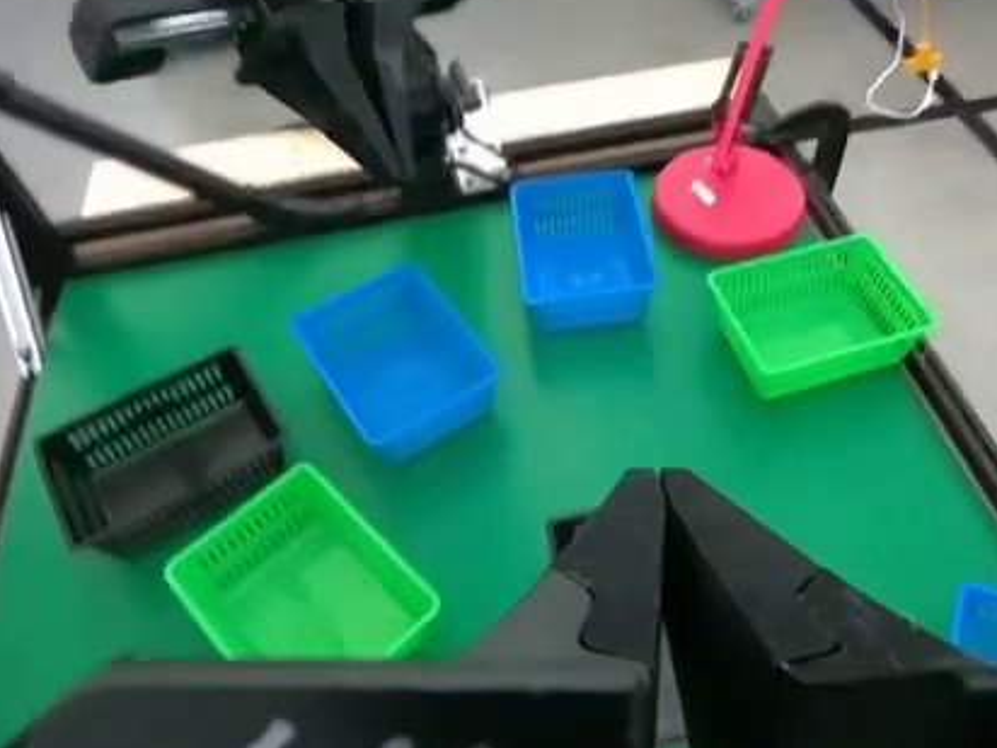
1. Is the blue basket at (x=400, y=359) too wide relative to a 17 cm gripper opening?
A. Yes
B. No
B
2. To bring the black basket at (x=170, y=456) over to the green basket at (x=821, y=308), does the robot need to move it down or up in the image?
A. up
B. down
A
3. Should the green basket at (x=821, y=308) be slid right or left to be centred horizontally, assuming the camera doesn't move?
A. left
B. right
A
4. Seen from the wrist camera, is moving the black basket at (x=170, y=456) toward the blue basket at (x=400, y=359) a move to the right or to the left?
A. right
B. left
A
